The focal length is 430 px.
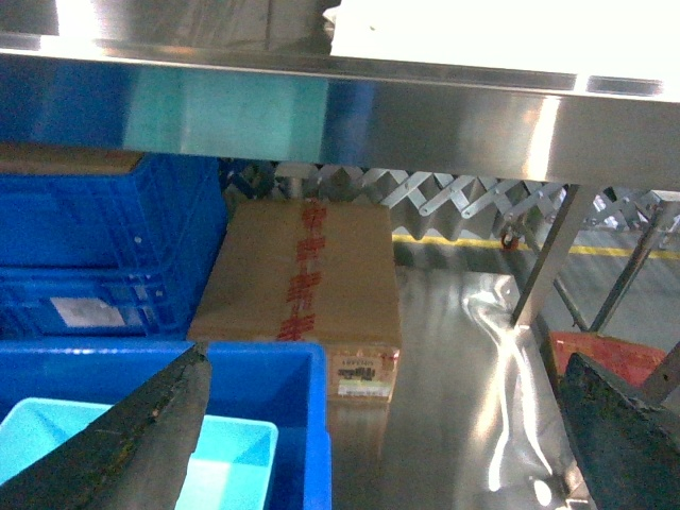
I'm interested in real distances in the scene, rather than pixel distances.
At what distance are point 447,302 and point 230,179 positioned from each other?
645mm

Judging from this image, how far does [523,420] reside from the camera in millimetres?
830

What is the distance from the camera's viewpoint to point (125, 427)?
70mm

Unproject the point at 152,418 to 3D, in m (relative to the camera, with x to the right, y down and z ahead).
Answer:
(-0.034, 0.027, 0.073)

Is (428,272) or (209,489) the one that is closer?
(209,489)

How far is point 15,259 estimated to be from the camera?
0.628 m

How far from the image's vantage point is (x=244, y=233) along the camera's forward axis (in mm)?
952

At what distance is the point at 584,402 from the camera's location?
0.286ft

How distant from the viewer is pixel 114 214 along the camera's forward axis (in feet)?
1.900

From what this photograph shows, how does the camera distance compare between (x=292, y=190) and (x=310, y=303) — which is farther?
(x=292, y=190)

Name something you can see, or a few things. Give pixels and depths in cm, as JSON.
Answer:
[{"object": "blue box", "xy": [233, 469], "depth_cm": 55.9}]

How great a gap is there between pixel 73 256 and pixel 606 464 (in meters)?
0.713

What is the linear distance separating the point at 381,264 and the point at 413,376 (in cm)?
24.9

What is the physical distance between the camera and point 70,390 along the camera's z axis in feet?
1.790

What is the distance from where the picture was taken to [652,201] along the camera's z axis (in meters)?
1.036

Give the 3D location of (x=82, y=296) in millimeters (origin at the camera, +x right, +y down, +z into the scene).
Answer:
(-417, 54, 663)

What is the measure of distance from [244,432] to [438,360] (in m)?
0.525

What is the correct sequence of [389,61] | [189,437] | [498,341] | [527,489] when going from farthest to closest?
1. [498,341]
2. [527,489]
3. [389,61]
4. [189,437]
